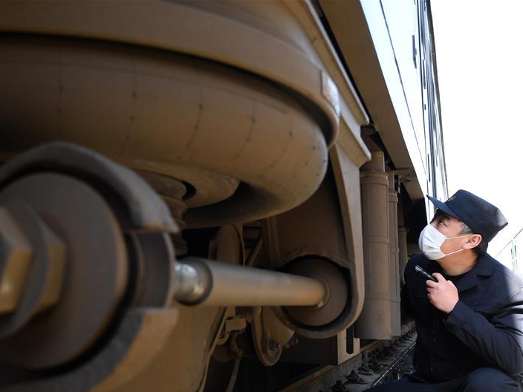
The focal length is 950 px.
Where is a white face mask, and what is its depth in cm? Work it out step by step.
Location: (434, 243)
Endpoints: (419, 238), (463, 249)
Size in the image = √((463 − 419)² + (249 − 238)²) = 45 px
Physical size ≈ 12.7 cm
Distance from the camera = focal length × physical size / size in the image = 950 × 12.7 / 45 = 268.1 cm
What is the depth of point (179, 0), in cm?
153.7
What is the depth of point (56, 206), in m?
1.401
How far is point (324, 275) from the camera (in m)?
2.376
